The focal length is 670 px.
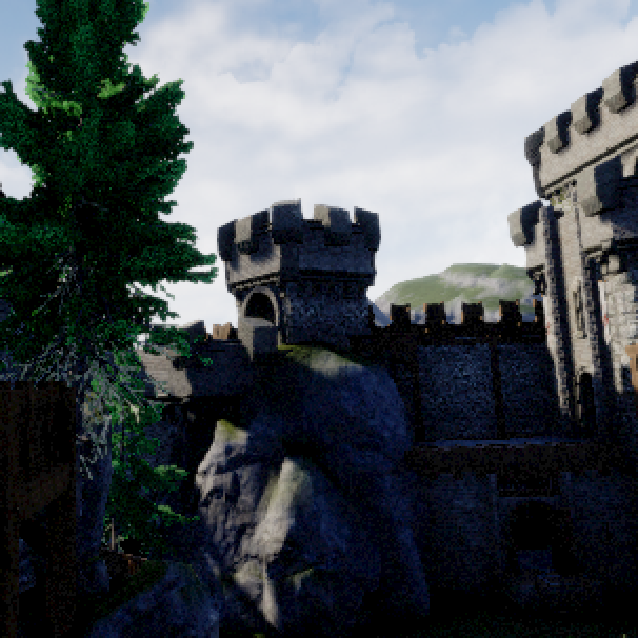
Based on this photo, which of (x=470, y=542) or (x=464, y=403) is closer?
(x=470, y=542)

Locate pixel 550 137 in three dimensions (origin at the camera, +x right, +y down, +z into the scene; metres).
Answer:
(13.12, -10.80, 42.43)

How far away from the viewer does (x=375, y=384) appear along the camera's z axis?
30.9 meters

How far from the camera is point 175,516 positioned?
86.6 feet

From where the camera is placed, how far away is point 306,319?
1316 inches

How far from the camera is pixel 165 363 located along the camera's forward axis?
33.1 meters

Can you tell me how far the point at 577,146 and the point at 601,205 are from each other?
11.6 meters

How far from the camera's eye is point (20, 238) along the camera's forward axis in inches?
423

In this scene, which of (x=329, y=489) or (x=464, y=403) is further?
(x=464, y=403)

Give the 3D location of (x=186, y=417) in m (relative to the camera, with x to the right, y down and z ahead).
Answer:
(-6.55, 4.72, 32.11)

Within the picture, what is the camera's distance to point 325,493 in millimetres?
27108

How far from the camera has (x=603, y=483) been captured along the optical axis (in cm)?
3119

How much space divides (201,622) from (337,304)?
24.9 metres

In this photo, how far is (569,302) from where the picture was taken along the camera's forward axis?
3528cm

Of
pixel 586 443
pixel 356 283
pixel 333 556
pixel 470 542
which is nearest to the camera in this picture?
pixel 333 556

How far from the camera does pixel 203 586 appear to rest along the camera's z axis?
1132cm

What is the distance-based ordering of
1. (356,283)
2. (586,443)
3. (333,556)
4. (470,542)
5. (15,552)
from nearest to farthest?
(15,552) < (333,556) < (470,542) < (586,443) < (356,283)

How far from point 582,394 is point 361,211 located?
1355 cm

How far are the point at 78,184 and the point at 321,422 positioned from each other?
65.0 ft

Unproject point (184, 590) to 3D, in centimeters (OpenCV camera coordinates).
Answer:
(-219, 425, 1064)

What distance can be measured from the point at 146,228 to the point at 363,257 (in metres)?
24.7

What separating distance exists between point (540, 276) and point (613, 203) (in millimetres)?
7281
